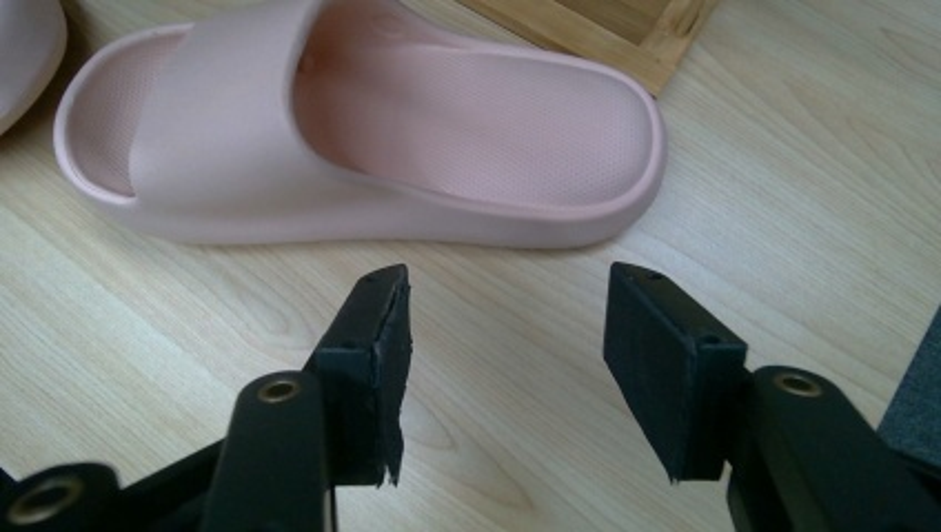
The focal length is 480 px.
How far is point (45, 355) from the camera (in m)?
0.217
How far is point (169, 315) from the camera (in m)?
0.220
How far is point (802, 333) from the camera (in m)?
0.213
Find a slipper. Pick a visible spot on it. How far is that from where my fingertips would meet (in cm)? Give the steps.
Where the fingertips would meet: pixel (507, 293), depth: about 11.2 cm
Slipper: pixel (291, 120), depth: about 15.3 cm
Ahead = object depth - fingertip depth = 15.3 - 11.2 = 4.1 cm
Right of the fingertips: about -6.6 cm
Down from the fingertips: about -5.3 cm
Total distance = sqrt(ahead^2 + right^2 + down^2) = sqrt(4.1^2 + (-6.6)^2 + (-5.3)^2) = 9.4 cm
